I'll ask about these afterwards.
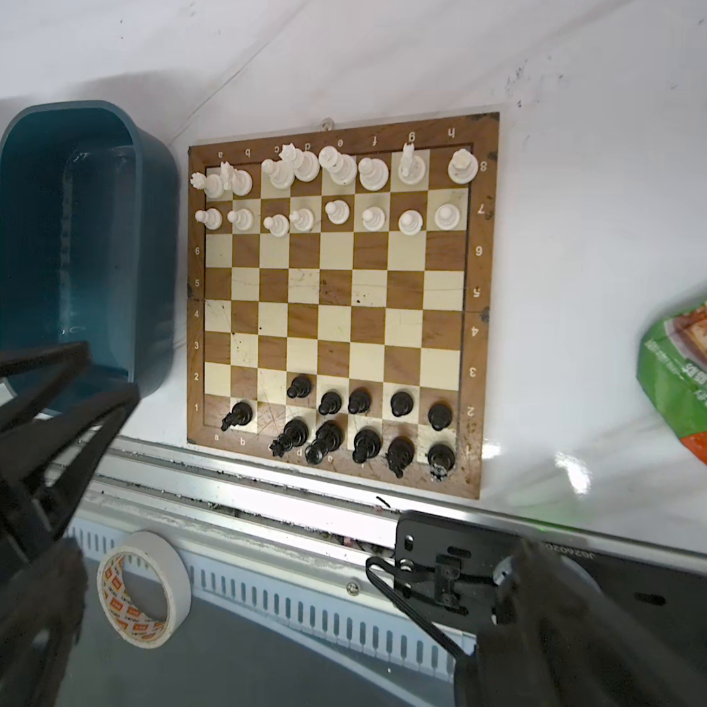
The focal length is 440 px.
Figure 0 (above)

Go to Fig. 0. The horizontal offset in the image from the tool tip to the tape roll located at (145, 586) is 15 centimeters left.
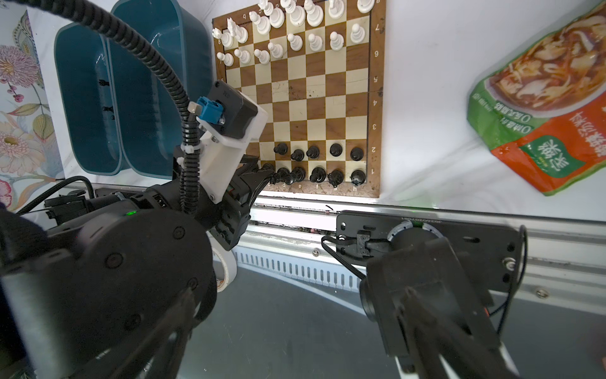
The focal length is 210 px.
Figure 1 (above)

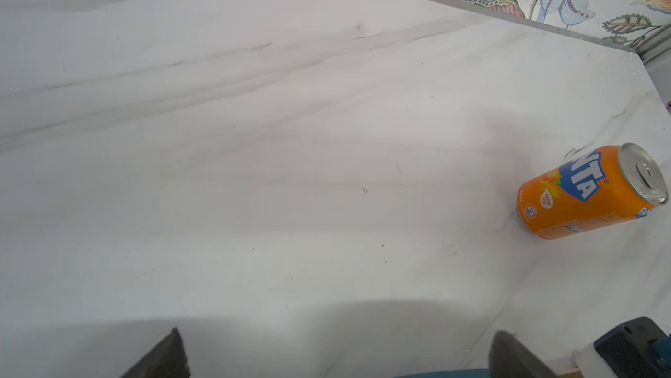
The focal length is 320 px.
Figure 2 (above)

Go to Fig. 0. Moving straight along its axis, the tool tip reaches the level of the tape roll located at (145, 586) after 21 centimeters.
